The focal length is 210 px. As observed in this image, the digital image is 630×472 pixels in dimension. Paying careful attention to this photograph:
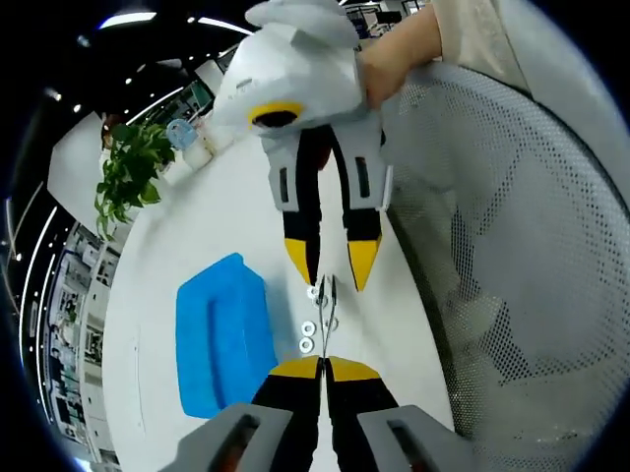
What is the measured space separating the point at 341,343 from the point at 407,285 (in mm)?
82

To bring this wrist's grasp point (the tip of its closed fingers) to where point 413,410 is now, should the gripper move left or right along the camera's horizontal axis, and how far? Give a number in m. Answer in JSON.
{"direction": "right", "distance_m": 0.025}

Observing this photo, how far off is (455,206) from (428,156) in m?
0.06

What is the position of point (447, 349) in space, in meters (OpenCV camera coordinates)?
(0.116, 0.091, 0.160)

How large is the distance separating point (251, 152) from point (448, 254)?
481 millimetres

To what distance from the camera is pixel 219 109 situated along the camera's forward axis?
2.72 inches

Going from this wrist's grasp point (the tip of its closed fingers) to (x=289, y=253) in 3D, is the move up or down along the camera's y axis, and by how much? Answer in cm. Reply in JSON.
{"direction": "up", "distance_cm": 6.0}

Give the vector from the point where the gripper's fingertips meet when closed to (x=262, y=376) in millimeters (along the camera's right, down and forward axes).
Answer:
(-60, 49, 39)

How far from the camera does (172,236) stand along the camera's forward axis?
422 mm

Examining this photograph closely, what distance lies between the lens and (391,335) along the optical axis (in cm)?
16.9

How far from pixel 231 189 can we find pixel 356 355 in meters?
0.39

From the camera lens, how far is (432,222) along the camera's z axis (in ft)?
0.68

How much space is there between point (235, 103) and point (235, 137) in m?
0.67

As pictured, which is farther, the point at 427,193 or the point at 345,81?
the point at 427,193

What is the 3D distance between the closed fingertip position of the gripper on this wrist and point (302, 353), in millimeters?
87

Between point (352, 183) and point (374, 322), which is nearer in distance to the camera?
point (352, 183)

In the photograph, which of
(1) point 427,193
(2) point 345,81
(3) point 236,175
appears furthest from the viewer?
(3) point 236,175

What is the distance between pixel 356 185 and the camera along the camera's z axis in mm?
127

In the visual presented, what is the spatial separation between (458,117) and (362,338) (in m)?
0.23

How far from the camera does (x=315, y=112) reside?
0.09 m

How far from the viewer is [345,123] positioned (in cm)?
11.2

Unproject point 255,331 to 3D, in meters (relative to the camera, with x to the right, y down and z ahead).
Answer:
(-0.068, 0.074, 0.181)

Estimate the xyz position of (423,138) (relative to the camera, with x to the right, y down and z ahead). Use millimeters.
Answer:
(104, -125, 180)

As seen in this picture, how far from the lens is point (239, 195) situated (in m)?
0.37

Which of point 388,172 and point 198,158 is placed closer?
point 388,172

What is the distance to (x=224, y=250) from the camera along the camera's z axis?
1.002ft

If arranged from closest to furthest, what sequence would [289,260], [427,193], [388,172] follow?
[388,172], [427,193], [289,260]
